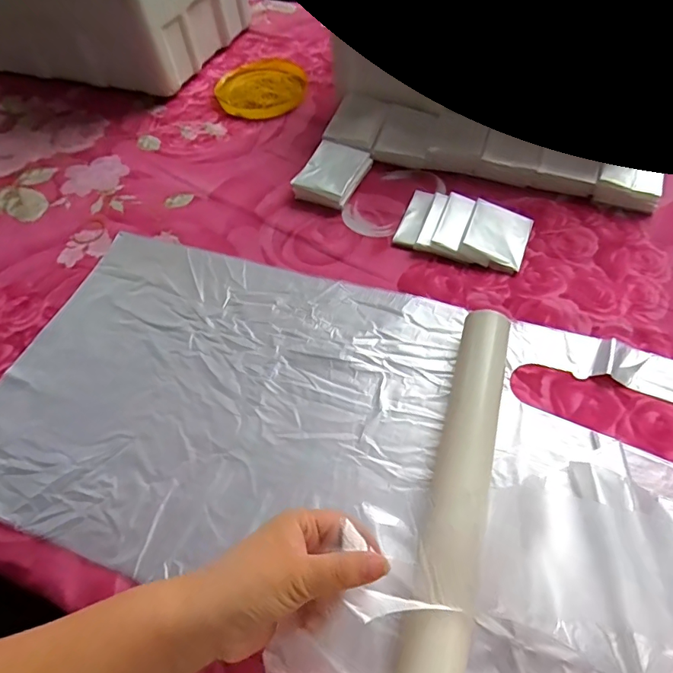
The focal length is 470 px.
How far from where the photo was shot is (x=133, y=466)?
0.388 m

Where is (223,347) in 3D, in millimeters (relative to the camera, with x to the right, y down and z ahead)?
(-109, 11, 448)

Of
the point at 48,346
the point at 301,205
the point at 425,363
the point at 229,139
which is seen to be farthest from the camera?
the point at 229,139

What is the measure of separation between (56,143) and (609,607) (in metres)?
0.797

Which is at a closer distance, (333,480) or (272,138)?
(333,480)

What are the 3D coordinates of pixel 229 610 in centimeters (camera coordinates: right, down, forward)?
(-5.8, 14.9, 25.4)

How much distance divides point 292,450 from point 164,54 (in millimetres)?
588

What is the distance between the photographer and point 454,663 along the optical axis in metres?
0.271

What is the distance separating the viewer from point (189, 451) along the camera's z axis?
387 mm

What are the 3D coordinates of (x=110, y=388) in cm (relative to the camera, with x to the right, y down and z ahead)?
(-21.3, 4.9, 43.8)

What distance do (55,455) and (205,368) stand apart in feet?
0.471

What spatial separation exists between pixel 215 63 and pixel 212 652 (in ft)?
2.503

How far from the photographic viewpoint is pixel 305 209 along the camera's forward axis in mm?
547

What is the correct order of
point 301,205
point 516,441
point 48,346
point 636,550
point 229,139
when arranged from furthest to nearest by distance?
point 229,139, point 301,205, point 48,346, point 516,441, point 636,550

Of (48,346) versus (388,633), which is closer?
(388,633)

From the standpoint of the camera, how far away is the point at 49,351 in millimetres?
465

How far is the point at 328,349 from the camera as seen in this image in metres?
0.432

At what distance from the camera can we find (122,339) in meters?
0.466

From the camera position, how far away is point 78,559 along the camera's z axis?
35.4 cm

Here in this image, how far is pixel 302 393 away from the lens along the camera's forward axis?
41.2cm

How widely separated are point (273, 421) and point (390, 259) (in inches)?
8.27

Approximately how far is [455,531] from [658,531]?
140 millimetres

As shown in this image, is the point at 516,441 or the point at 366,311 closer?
the point at 516,441
